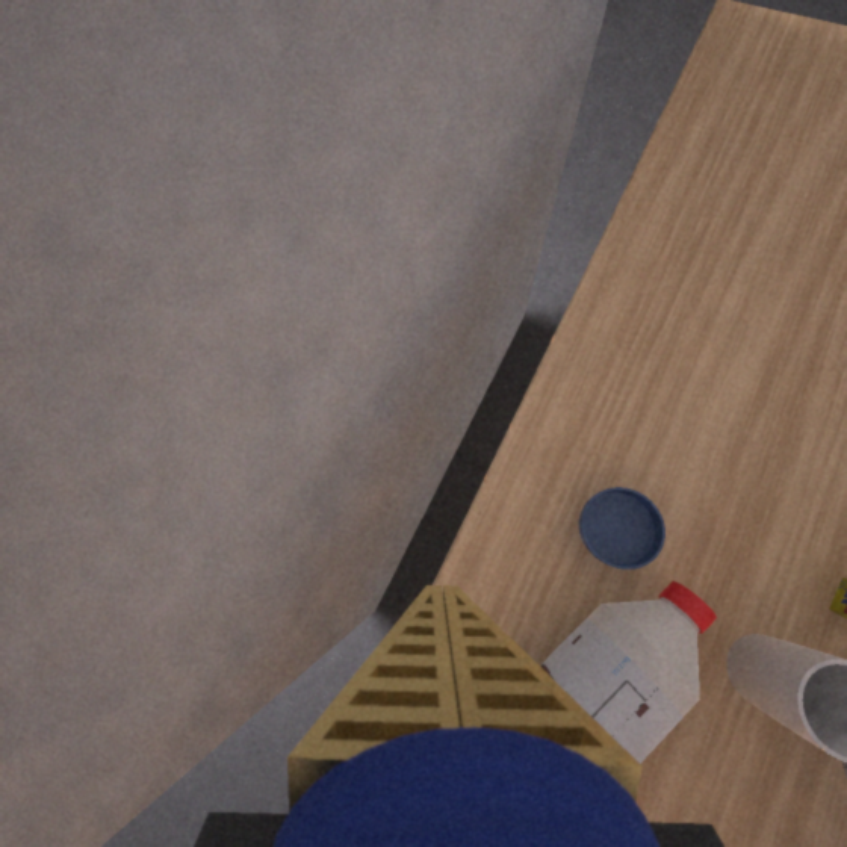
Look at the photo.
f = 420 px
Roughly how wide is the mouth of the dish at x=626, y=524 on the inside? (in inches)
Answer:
2
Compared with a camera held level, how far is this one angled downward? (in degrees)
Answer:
75
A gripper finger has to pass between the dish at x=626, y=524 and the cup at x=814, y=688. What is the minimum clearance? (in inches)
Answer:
3
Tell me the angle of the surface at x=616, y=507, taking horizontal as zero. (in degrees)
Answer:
0
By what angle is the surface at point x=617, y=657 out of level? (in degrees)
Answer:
34
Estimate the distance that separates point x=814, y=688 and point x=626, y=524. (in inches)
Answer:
6
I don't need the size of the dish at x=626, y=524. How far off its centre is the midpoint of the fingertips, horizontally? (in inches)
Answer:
5
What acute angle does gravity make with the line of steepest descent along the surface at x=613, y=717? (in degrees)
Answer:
86
